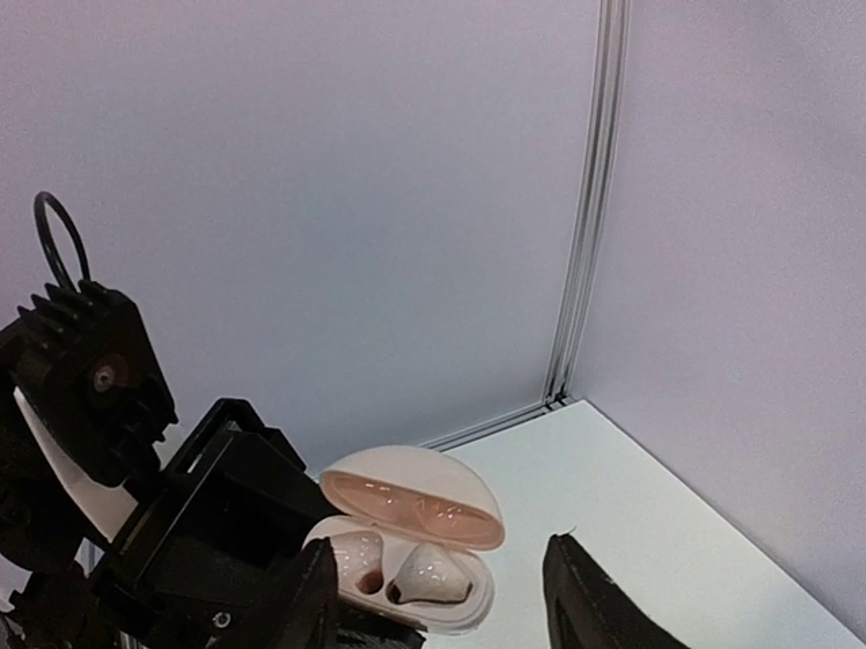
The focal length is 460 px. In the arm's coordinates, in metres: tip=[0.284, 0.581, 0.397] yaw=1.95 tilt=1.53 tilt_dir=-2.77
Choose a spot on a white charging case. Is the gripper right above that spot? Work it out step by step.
White charging case: at (407, 494)
Going straight down, the gripper lands at: (440, 565)
Error right in the image ≈ -0.007 m
Error up in the image ≈ 0.014 m
Image right, in the arm's axes = (cos(yaw), sin(yaw)) = (cos(1.95), sin(1.95)) = (-0.370, 0.929)
Image up, in the arm's axes = (-sin(yaw), cos(yaw)) = (-0.929, -0.370)
Move = error right * image right + error up * image up = -0.007 * (-0.370, 0.929) + 0.014 * (-0.929, -0.370) = (-0.010, -0.012) m
Goal = tip + move = (0.284, 0.581) + (-0.010, -0.012) = (0.274, 0.569) m
Distance to move = sqrt((-0.010)^2 + (-0.012)^2) = 0.016 m
Lined up (within 0.02 m)? 0.016 < 0.02, so yes
